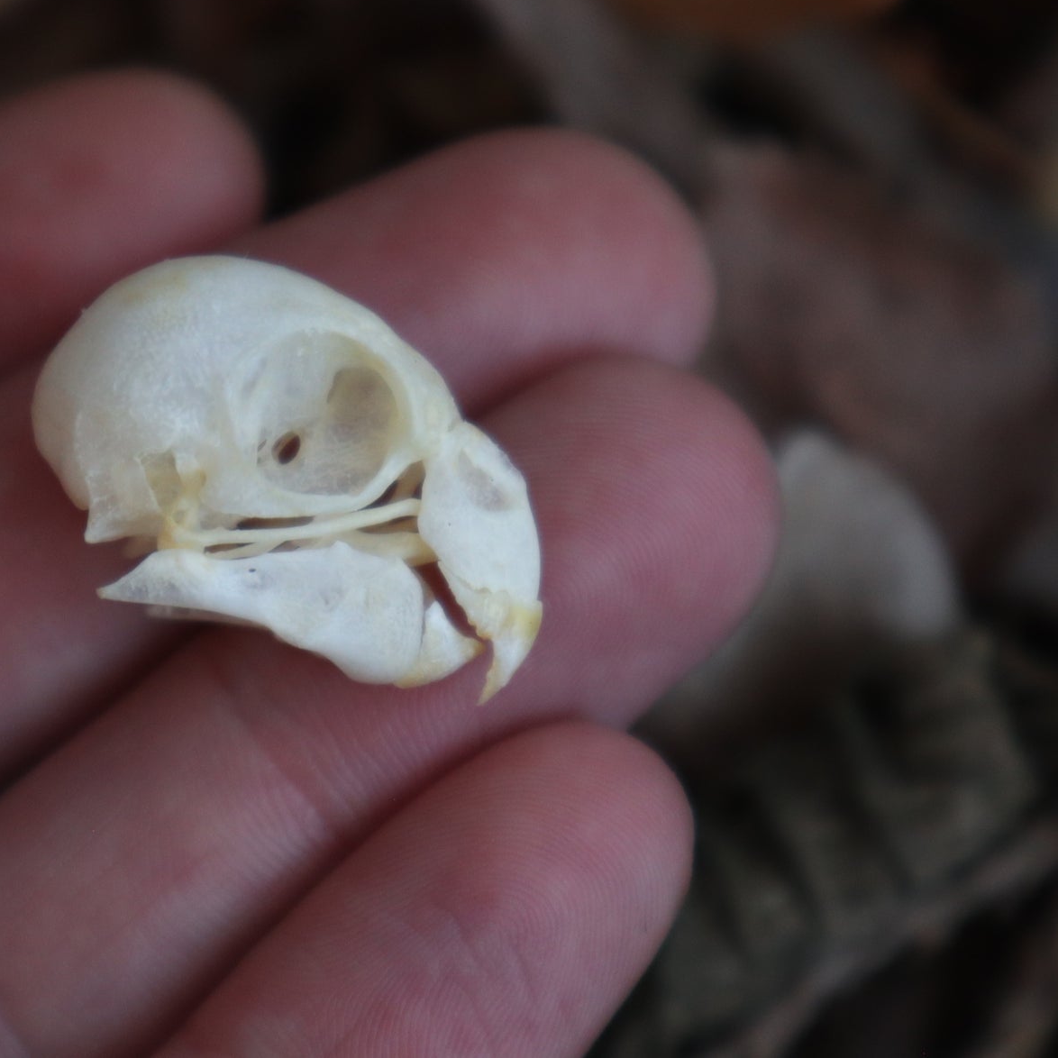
length estimate for the bird skull seen at (288, 470) - 3.2 centimeters
the bird skull seen at (288, 470) width across - 2.0 centimeters
